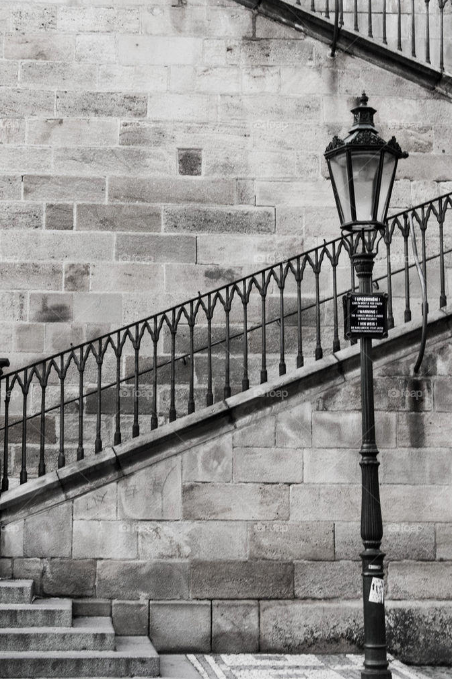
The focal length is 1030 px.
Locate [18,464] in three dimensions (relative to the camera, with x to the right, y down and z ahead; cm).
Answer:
(-235, 142, 1164)

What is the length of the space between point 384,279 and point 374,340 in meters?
2.61

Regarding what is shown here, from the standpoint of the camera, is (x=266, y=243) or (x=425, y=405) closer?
(x=425, y=405)

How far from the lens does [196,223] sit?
12.3 metres

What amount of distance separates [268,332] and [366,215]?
4238 millimetres

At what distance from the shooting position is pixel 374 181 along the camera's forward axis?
26.0ft

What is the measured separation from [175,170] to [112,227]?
3.39 feet

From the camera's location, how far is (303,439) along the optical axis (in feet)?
32.2

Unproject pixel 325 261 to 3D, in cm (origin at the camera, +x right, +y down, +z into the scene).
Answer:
(120, -94, 1243)

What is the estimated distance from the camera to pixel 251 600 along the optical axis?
9.68m

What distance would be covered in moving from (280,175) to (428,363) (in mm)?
3570

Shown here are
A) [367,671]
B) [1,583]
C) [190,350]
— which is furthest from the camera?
[190,350]

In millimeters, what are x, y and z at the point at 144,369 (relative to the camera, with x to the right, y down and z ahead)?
(-934, 349, 11875)

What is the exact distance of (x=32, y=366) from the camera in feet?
32.4

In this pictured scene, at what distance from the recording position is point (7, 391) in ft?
32.1

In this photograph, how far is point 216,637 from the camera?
959 cm

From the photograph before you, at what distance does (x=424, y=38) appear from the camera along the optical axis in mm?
13795

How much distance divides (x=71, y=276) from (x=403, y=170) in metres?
4.21

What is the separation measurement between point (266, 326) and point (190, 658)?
13.6 feet

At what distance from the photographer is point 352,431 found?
390 inches

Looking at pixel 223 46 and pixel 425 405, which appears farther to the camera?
pixel 223 46

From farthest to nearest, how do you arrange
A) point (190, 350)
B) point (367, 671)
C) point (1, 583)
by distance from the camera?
point (190, 350)
point (1, 583)
point (367, 671)
